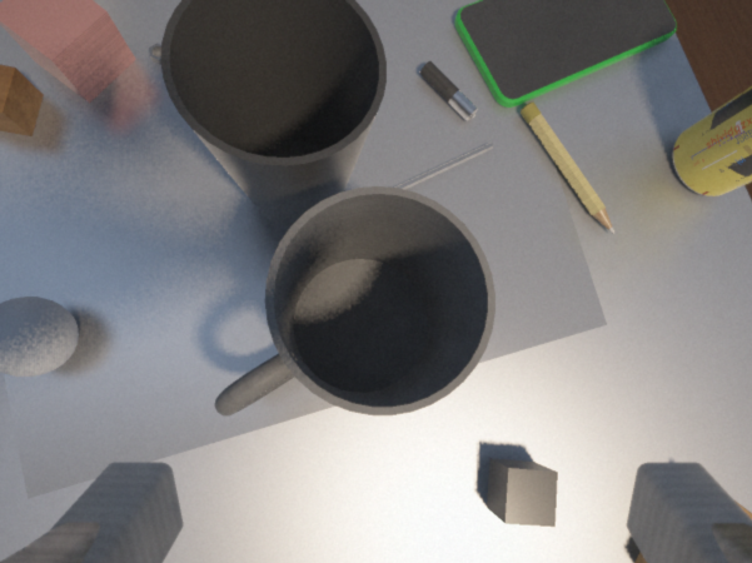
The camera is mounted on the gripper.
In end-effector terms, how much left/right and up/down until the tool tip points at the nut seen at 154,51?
15.1 cm left, 10.4 cm up
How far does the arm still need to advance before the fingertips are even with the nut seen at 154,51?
25.3 cm
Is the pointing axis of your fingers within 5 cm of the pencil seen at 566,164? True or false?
False
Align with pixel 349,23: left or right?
Left
